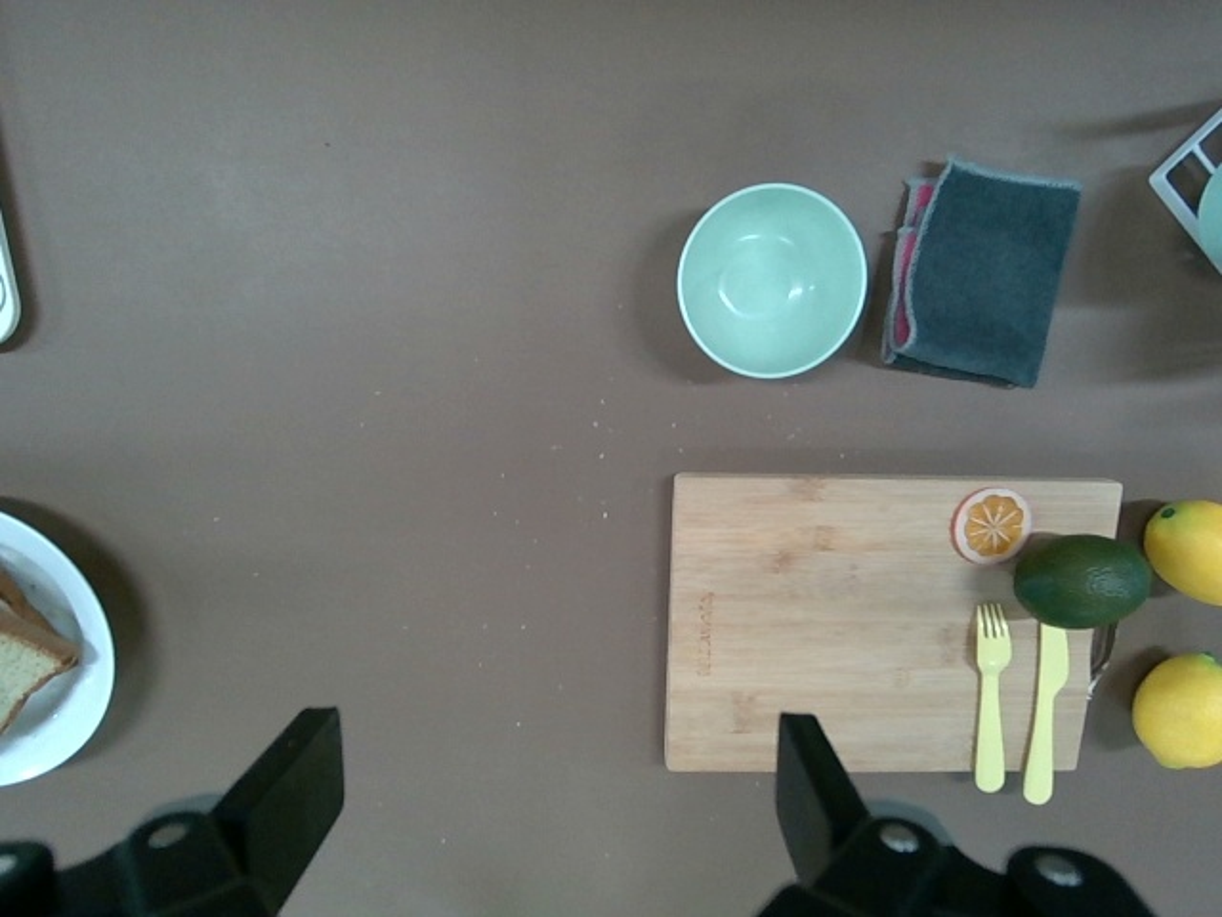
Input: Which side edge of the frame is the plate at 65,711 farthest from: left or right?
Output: Right
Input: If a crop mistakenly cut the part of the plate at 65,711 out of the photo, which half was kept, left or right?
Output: Right
